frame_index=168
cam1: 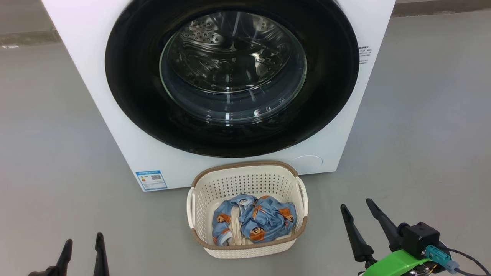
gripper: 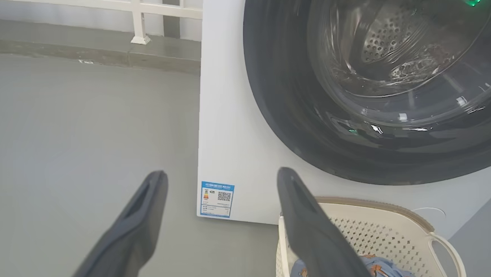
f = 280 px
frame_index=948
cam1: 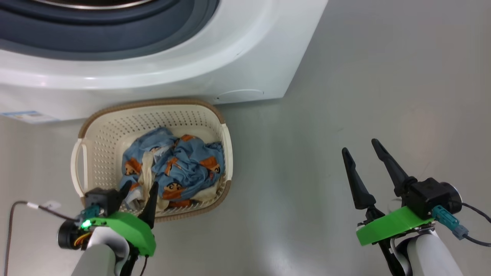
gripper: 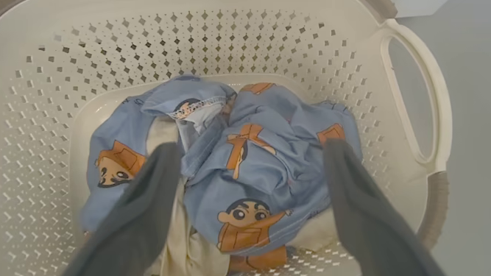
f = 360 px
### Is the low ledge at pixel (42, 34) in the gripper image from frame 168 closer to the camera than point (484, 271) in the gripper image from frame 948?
no

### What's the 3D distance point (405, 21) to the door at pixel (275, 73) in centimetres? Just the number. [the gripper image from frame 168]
21.1

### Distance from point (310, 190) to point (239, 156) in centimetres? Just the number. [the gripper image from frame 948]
5.8

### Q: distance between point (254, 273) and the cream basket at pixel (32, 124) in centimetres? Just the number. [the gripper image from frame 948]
18.5

